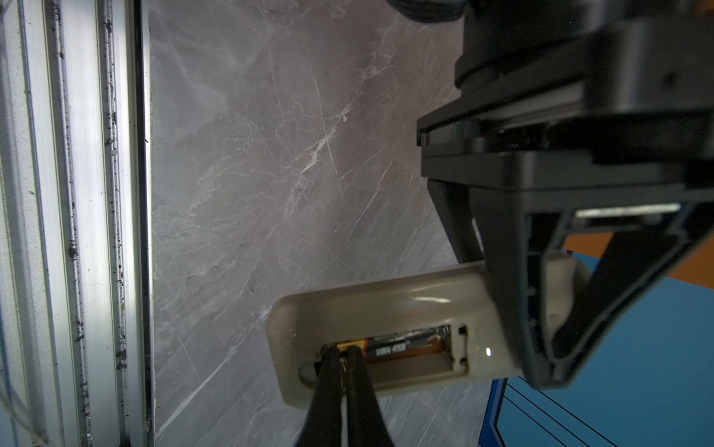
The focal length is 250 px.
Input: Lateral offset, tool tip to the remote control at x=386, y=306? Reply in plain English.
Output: Probably 16 millimeters right.
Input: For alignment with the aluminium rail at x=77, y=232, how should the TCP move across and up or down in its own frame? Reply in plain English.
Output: Move 238 millimeters left and 24 millimeters down.
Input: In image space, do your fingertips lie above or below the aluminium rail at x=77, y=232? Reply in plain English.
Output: In the shot, the fingertips are below the aluminium rail at x=77, y=232.
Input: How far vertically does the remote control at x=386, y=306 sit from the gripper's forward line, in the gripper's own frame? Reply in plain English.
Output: Target offset 15 millimeters up.
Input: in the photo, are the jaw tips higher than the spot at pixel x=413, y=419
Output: Yes.
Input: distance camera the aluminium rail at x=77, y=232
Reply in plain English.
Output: I'd say 222 millimeters.
